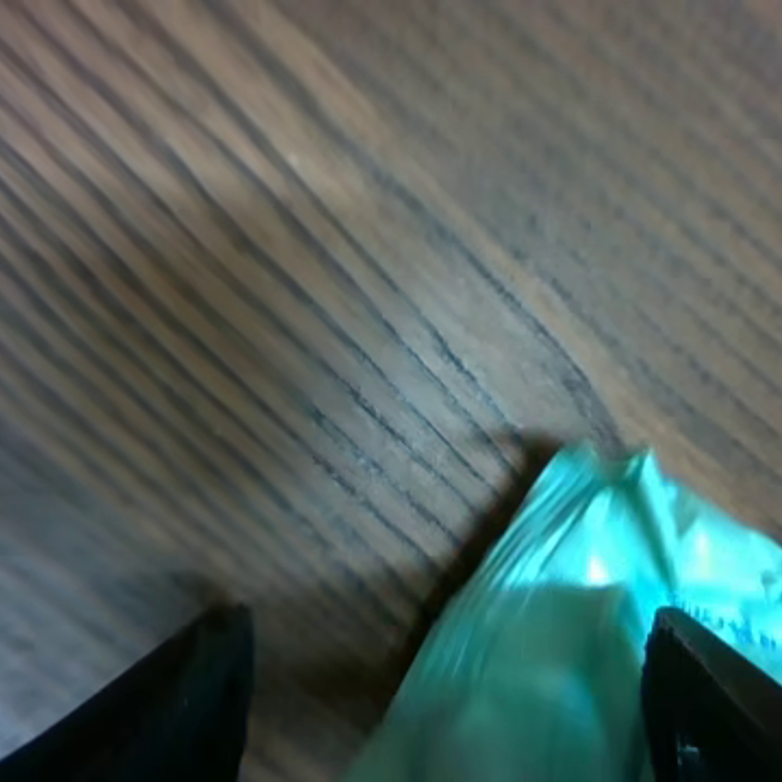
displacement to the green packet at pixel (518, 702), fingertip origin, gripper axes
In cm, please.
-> 1.1 centimeters right; 1.1 centimeters down; 0.1 centimeters forward.
